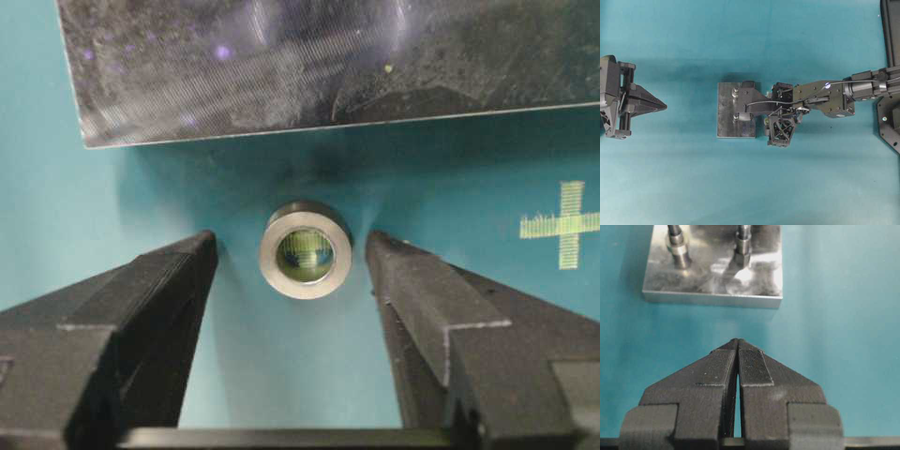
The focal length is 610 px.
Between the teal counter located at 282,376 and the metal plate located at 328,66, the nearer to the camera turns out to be the metal plate.
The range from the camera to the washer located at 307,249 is 0.167 m.
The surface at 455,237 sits 0.167 m from the camera.
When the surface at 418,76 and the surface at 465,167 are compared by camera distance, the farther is the surface at 465,167.
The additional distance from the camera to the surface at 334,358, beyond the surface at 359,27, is 0.055 m.
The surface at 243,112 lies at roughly 0.133 m from the camera.
